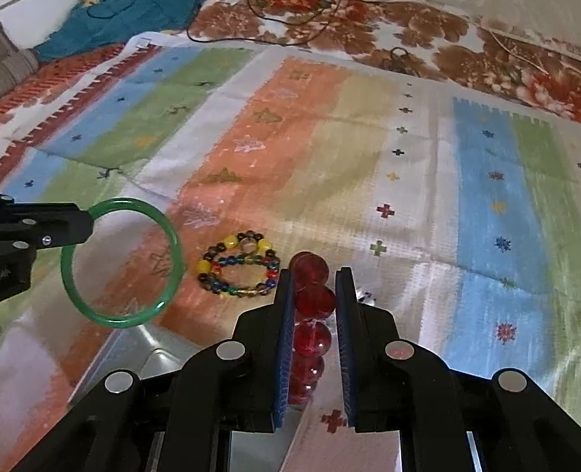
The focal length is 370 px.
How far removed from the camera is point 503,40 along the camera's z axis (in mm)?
653

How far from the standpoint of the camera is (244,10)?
30.60 inches

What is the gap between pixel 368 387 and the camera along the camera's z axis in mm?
74

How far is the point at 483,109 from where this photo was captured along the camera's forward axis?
0.552 m

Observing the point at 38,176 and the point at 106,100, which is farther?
the point at 106,100

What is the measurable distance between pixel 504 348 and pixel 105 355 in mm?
326

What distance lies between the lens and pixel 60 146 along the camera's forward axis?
1.518ft

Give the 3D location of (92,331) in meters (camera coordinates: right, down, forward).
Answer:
(-0.178, 0.090, 0.286)

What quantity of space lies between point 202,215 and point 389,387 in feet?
1.112

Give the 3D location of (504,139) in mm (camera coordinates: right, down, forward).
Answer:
(340, -147, 491)

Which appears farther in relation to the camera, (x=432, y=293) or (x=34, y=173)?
(x=34, y=173)

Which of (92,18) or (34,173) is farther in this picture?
(92,18)

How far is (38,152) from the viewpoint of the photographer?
0.451 m

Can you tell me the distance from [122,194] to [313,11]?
26.57 inches

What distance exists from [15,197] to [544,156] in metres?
0.794

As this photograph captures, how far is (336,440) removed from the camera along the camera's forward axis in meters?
0.241

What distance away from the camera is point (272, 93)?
541 mm
